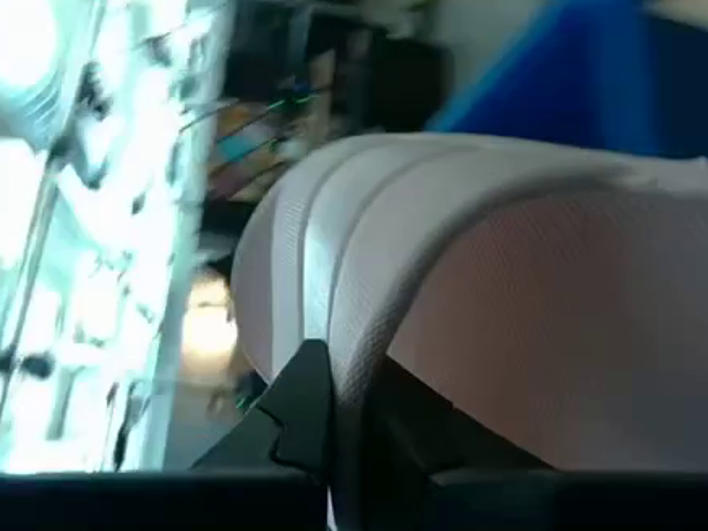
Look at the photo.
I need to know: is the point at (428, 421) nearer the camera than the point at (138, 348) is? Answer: Yes.
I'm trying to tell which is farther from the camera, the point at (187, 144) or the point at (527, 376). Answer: The point at (187, 144).
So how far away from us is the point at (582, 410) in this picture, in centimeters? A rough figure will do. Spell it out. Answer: Fifteen centimetres.
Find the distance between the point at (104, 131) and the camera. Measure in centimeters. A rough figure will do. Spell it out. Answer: Three hundred eighty-six centimetres.
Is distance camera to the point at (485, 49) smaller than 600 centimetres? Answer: Yes.
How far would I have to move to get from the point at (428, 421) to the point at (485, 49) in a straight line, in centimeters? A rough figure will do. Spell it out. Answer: Three hundred twenty-three centimetres.
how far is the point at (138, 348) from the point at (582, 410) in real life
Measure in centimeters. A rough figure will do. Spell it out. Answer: Four hundred thirty-four centimetres.
